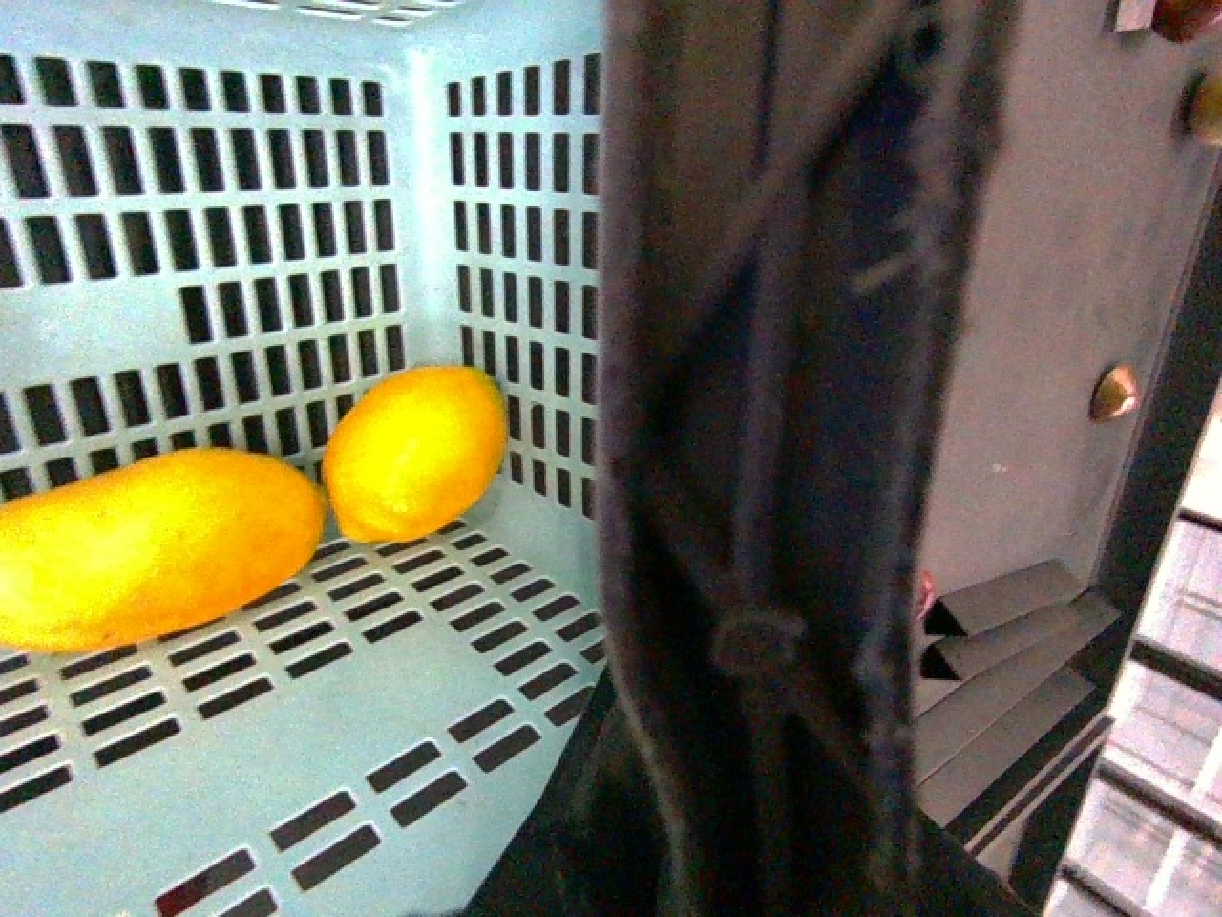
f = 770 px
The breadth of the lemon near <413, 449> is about 72 mm.
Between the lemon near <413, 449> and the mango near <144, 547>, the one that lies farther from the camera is the lemon.
